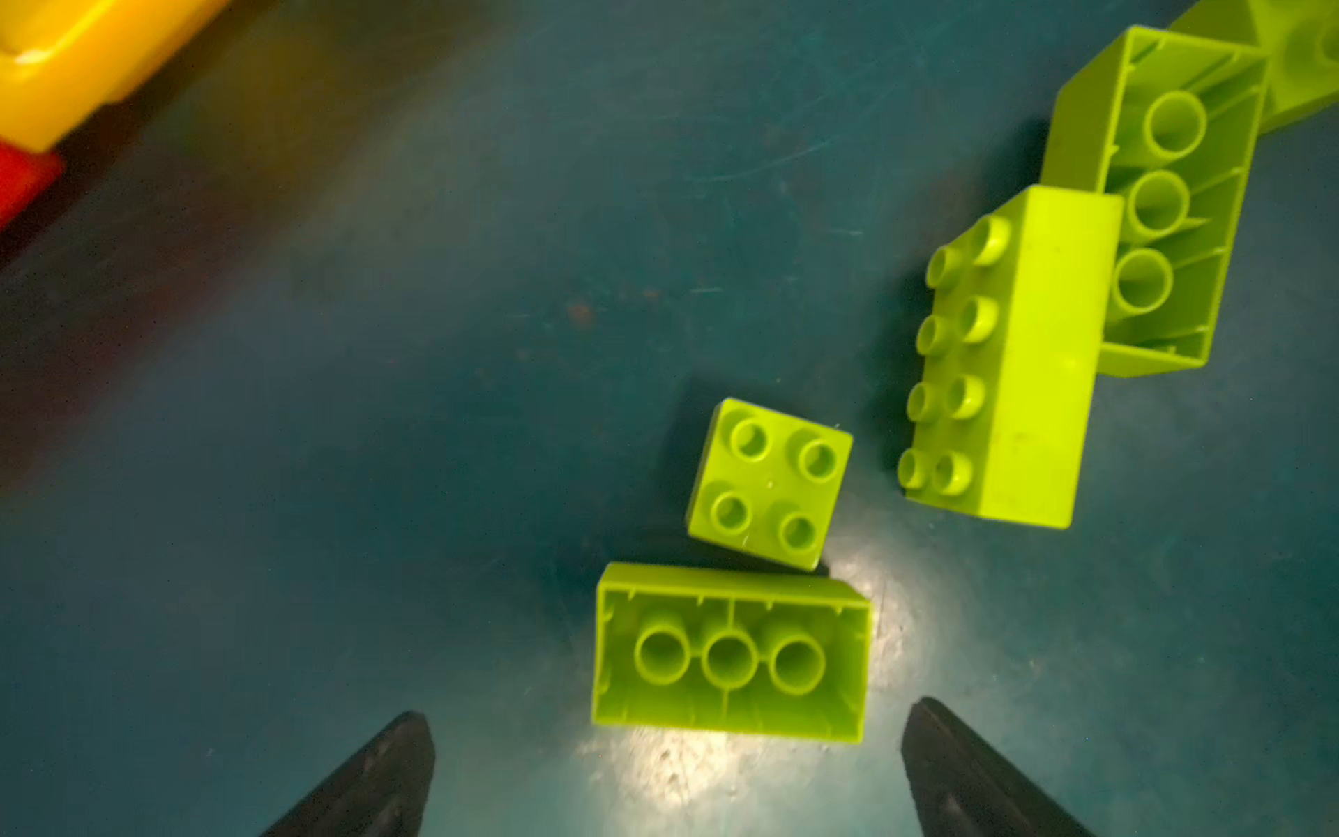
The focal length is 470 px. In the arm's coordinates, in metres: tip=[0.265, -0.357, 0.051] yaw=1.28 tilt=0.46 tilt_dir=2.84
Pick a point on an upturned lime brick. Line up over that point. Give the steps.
Upturned lime brick: pixel (731, 657)
Where the gripper would land: (664, 663)
Error right in the image ≈ 0.017 m
Error up in the image ≈ 0.000 m
Image right, in the arm's axes = (cos(yaw), sin(yaw)) = (cos(1.28), sin(1.28)) = (0.287, 0.958)
Image up, in the arm's axes = (-sin(yaw), cos(yaw)) = (-0.958, 0.287)
Move = error right × image right + error up × image up = 0.017 × (0.287, 0.958) + 0.000 × (-0.958, 0.287) = (0.005, 0.016) m
Target = tip + move = (0.265, -0.357) + (0.005, 0.016) = (0.270, -0.341) m
Distance to move = √(0.005² + 0.016²) = 0.017 m
Already lined up (within 0.02 m)? 0.017 < 0.02, so yes
